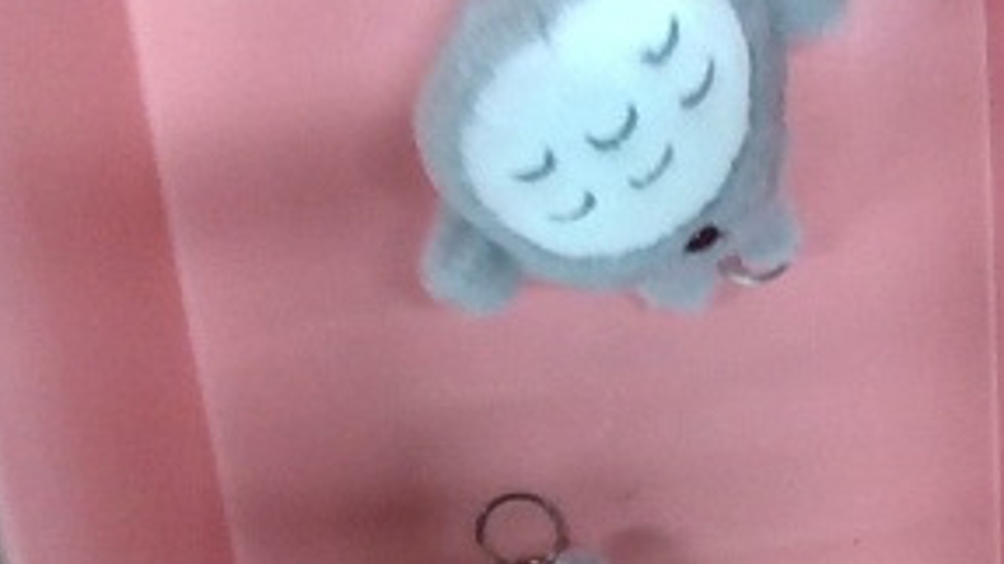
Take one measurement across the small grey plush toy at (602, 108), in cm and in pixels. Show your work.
Actual span ≈ 7.8 cm
Endpoints: (429, 81), (781, 137)
Apparent span = √((781 − 429)² + (137 − 81)²) = 356 px
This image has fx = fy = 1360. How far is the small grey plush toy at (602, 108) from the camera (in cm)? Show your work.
Depth = focal length × actual span ÷ apparent span = 1360 × 7.8 ÷ 356 = 29.8 cm
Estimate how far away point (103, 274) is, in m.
0.327
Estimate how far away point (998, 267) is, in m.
0.361
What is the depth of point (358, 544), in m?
0.388
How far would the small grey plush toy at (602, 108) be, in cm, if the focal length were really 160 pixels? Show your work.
Depth = focal length × actual span ÷ apparent span = 160 × 7.8 ÷ 356 = 3.5 cm
